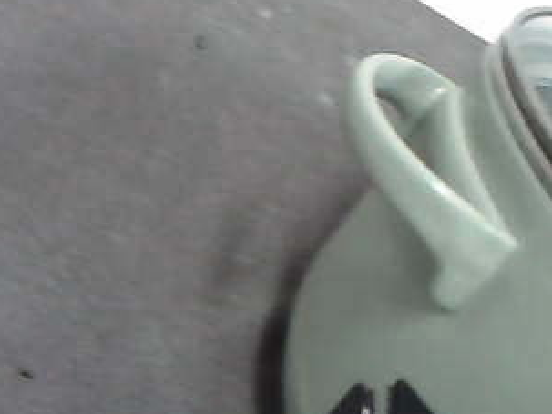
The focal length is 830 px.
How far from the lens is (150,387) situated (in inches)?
10.79

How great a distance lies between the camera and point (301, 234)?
0.38 metres

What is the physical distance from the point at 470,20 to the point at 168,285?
534mm

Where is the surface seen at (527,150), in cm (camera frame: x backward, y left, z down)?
(-19.1, -6.0, -1.4)

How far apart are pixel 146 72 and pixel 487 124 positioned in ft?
0.80

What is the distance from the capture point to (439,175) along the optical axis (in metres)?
0.21

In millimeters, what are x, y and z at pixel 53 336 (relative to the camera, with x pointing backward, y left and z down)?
(-273, 69, 41)

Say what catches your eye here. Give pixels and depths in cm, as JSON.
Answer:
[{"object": "steamer", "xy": [551, 372], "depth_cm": 17.3}]

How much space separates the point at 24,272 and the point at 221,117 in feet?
0.52

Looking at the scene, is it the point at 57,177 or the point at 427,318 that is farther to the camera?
the point at 57,177

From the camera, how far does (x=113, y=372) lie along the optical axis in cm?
27.2

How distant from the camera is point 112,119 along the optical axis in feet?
1.23

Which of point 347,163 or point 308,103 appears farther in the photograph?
point 308,103

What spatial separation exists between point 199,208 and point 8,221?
0.264ft

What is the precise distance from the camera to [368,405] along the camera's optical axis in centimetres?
11.8

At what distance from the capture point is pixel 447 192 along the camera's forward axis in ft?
0.61

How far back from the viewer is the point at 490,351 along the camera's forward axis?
18.6cm

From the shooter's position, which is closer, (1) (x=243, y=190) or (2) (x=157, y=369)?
(2) (x=157, y=369)
